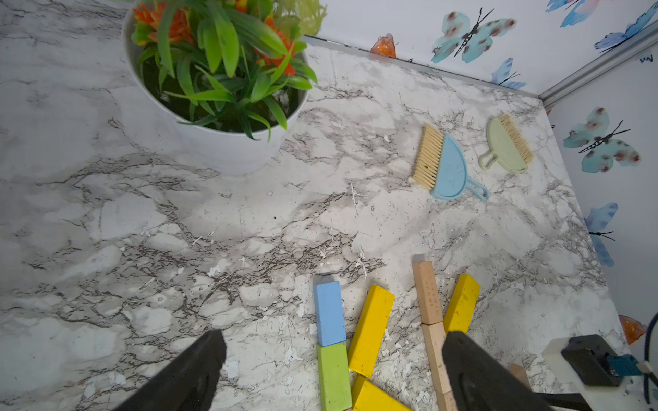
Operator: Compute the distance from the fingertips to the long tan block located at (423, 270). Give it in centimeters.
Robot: 25.7 cm
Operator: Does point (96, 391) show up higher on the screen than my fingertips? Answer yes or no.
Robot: no
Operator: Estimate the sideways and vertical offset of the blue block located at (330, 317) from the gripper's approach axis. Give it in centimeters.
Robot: left: 0.2 cm; down: 12.7 cm
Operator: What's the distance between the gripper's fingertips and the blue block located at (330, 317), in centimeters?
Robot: 17.2 cm
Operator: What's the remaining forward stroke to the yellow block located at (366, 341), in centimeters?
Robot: 10.9 cm
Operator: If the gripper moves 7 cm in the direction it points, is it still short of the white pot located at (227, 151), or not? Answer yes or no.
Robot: yes
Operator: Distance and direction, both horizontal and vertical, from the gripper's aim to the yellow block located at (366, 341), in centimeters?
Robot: right: 4.0 cm; down: 15.7 cm
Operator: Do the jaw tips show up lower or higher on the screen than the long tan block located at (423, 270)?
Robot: lower
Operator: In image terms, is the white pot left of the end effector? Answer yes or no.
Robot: yes
